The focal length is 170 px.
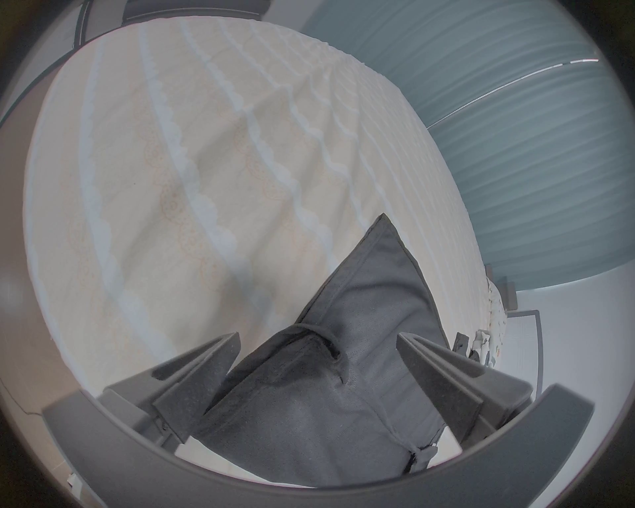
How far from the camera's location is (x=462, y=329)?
0.400m

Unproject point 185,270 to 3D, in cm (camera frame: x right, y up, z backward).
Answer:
(-8.7, -1.0, -9.6)

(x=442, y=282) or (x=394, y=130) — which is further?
(x=394, y=130)

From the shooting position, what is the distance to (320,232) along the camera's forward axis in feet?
0.533

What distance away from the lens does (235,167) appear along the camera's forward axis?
0.128 meters

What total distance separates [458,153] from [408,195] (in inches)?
50.76

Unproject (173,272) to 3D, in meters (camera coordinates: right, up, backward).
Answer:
(-0.093, -0.011, -0.092)

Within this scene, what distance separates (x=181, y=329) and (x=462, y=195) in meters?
1.729

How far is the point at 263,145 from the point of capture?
0.484 ft

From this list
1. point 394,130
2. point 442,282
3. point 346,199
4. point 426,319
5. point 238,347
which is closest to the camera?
point 238,347

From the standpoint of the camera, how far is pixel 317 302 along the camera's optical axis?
0.144m

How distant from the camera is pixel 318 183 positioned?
6.92 inches

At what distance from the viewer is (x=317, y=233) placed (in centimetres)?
16.1

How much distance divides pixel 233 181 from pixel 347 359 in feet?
0.599

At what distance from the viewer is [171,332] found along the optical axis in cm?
8.3

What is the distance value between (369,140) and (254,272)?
30.5 cm

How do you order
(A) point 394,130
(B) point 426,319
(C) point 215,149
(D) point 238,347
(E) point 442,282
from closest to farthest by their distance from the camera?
(D) point 238,347 < (C) point 215,149 < (B) point 426,319 < (E) point 442,282 < (A) point 394,130

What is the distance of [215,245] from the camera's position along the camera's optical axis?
0.365 feet

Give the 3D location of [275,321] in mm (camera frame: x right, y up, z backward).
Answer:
(-31, -51, -123)

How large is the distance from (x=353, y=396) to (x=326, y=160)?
25.7 cm

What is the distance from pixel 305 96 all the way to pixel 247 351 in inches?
12.55

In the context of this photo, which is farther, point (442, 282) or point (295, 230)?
point (442, 282)
